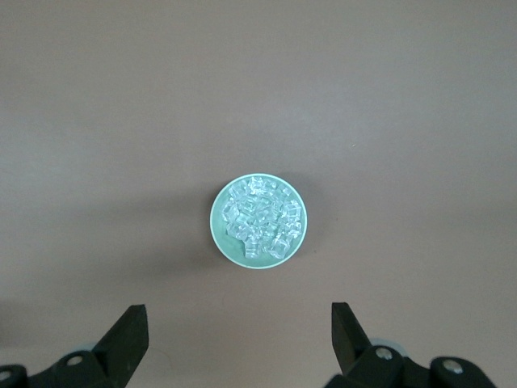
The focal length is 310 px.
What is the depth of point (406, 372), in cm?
9.9
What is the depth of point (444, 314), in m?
0.494
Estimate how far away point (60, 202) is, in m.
0.481
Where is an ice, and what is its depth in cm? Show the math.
Pixel: (262, 217)
Edge pixels: (222, 216), (299, 219)
Apparent size = sqrt((299 - 222)^2 + (219 - 216)^2) = 77 px
Physical size ≈ 10.9 cm
Distance from the camera = focal length * physical size / apparent size = 310 * 10.9 / 77 = 43.9 cm
